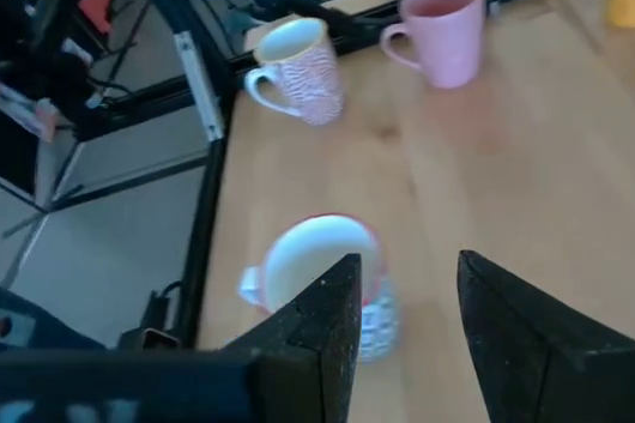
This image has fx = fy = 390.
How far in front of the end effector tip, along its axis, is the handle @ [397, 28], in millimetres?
388mm
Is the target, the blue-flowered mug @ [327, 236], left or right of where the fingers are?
left
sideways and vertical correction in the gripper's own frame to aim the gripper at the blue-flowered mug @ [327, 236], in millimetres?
left: 41mm, then down: 58mm
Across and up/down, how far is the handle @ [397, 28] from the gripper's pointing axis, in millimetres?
right: 18mm, then up: 91mm
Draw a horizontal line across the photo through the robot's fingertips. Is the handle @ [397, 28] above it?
yes
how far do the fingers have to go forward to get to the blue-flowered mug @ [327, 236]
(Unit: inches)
5.9in
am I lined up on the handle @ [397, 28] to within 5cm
no
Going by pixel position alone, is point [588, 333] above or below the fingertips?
below
